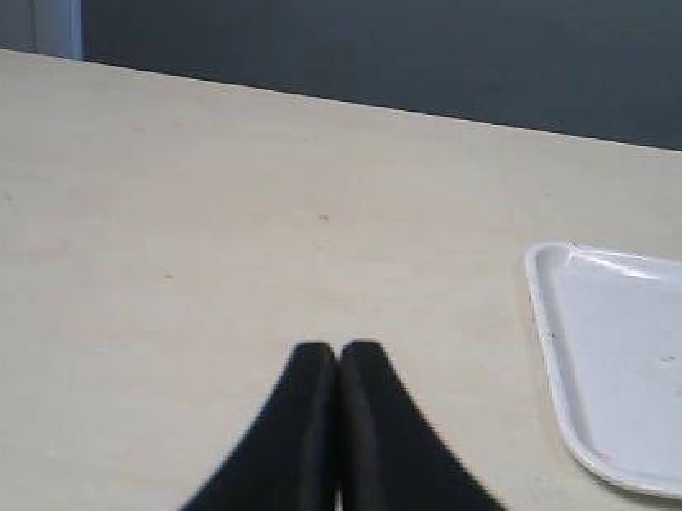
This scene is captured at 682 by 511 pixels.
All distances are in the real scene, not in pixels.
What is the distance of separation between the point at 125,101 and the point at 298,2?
0.344 meters

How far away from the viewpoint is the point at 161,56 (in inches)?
38.10

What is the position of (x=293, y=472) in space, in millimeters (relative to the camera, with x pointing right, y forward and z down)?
(-5, 83, 22)

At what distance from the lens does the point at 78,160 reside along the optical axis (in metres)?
0.560

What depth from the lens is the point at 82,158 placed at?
22.18 inches

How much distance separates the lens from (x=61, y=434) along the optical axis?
36.0cm

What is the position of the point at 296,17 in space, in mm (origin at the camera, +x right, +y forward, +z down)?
(-52, 931, -280)

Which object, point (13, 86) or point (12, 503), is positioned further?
point (13, 86)

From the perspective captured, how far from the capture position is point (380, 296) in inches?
18.70

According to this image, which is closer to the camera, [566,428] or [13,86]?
[566,428]

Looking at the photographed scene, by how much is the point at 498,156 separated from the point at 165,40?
1.600 feet

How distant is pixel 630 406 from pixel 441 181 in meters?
0.235

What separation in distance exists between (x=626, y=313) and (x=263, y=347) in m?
0.221

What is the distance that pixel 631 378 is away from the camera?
439 millimetres

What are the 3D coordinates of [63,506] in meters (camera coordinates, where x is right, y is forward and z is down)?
(-0.110, 0.329, 0.099)

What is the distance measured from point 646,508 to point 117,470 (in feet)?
0.750

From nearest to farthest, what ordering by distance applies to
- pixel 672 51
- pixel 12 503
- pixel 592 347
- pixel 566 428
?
1. pixel 12 503
2. pixel 566 428
3. pixel 592 347
4. pixel 672 51

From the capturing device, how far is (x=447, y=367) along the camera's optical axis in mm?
431

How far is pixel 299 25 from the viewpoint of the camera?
936 mm

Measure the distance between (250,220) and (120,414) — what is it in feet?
0.594

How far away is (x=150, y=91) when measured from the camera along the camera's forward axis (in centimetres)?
67.3

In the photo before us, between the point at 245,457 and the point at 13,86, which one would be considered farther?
the point at 13,86

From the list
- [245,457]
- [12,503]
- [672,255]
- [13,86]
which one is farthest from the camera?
[13,86]
